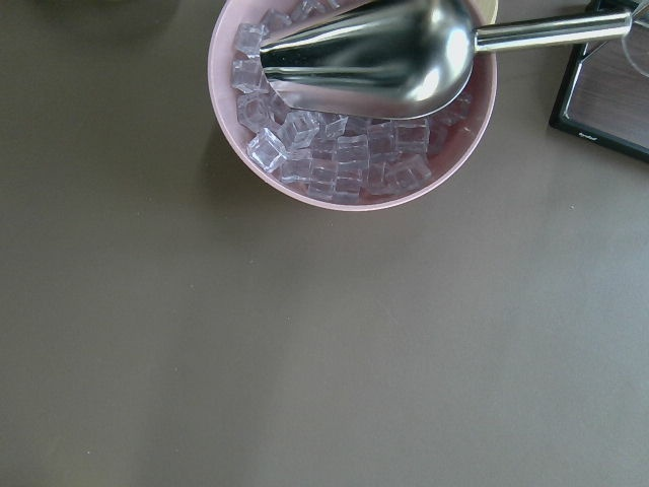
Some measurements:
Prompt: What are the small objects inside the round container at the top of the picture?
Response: Clear ice-like cubes

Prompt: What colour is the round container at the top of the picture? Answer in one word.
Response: Pink

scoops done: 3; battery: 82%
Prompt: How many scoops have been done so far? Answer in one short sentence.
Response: 3 scoops have been done so far.

Prompt: Which of these is closer to the viewer: the spot at pixel column 363, row 62 or the spot at pixel column 104, row 169? Reply in plain English.
Response: Measured from the camera, the closer of the spot at pixel column 363, row 62 and the spot at pixel column 104, row 169 is the spot at pixel column 363, row 62.

Prompt: How much distance separates the camera from the steel scoop at column 375, row 61? (Unit: inches) Reply in plain English.
Response: The steel scoop at column 375, row 61 appears at a camera distance of 12.4 inches.

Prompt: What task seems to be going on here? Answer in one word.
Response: Scooping

